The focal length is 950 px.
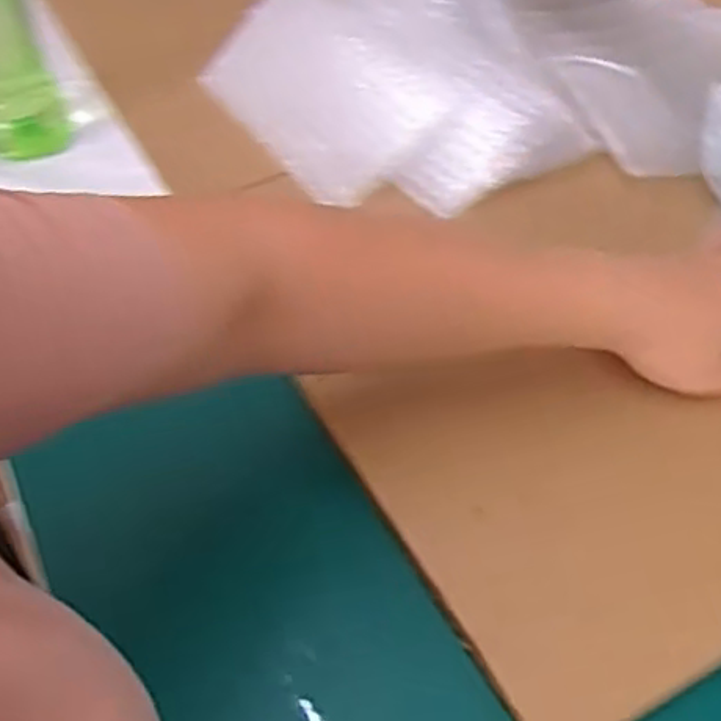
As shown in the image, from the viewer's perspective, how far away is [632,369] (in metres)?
0.545

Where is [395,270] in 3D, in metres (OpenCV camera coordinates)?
(0.017, -0.043, 0.450)

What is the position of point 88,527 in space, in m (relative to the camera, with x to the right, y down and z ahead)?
(-0.138, 0.085, 0.495)

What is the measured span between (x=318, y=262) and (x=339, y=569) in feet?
0.536

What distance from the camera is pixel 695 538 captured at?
19.81 inches

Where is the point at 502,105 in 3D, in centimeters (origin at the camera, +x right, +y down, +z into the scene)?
(10.1, -18.2, 66.9)

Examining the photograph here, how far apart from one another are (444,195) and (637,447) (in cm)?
22.9

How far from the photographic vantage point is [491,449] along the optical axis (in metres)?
0.528

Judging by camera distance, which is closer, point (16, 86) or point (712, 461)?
point (712, 461)

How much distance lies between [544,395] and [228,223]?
0.727 feet

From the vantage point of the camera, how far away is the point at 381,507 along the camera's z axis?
50.6 centimetres

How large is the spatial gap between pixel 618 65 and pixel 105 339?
505 millimetres

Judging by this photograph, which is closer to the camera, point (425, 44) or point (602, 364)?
point (602, 364)

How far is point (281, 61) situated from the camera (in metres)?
0.728

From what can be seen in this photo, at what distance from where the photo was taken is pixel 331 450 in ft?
1.701

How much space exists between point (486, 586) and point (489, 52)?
1.350 feet

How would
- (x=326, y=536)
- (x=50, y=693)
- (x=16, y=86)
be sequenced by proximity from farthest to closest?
(x=16, y=86) > (x=326, y=536) > (x=50, y=693)

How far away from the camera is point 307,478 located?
0.514 m

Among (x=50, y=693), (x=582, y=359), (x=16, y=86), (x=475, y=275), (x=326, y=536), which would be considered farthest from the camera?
(x=16, y=86)

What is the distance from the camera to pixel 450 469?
52.1cm

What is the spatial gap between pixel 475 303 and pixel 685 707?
0.213m

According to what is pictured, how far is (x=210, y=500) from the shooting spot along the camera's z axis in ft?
1.665
